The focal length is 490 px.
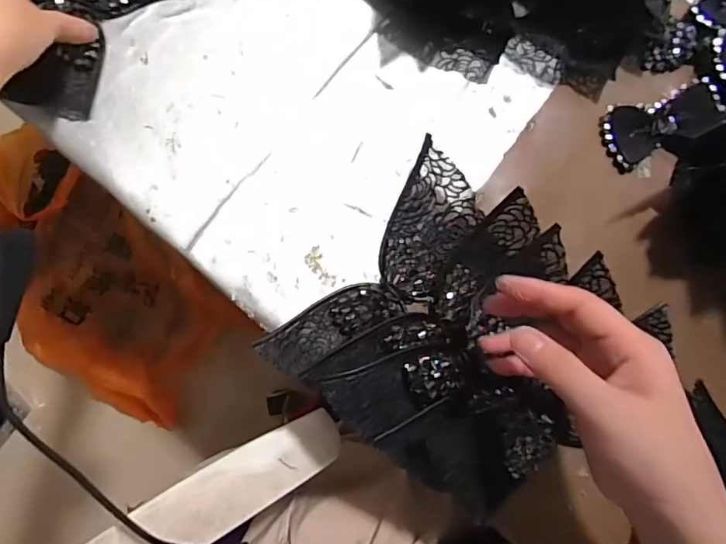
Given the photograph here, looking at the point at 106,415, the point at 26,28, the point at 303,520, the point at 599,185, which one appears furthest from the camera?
the point at 106,415

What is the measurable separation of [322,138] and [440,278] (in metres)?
0.147

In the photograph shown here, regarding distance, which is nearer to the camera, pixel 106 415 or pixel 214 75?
pixel 214 75

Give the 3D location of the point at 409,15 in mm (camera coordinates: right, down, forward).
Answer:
(39, -218, 420)

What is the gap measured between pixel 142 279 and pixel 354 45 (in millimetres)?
715

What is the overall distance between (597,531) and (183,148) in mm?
431

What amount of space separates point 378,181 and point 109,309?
0.784 meters

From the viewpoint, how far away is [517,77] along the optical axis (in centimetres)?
43.0

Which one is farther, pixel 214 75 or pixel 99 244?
pixel 99 244

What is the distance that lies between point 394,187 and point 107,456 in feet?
3.408

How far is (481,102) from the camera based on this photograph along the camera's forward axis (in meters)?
0.421

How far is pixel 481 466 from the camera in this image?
1.156ft

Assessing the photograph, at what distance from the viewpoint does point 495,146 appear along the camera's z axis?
416 millimetres

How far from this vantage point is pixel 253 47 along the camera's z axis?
1.331ft

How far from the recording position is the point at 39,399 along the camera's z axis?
991 millimetres

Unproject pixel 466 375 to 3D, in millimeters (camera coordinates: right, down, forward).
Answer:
(74, 75, 359)

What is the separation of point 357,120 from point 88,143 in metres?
0.214

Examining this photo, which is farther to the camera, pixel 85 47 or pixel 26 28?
pixel 85 47

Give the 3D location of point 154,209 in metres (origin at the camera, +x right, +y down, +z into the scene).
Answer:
(-0.162, -0.048, 0.376)

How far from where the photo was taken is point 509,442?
0.357 metres

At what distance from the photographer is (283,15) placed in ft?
1.363

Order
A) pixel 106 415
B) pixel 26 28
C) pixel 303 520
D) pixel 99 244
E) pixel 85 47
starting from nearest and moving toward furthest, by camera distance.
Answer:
pixel 26 28, pixel 85 47, pixel 303 520, pixel 99 244, pixel 106 415

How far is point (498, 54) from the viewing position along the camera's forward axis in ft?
1.409
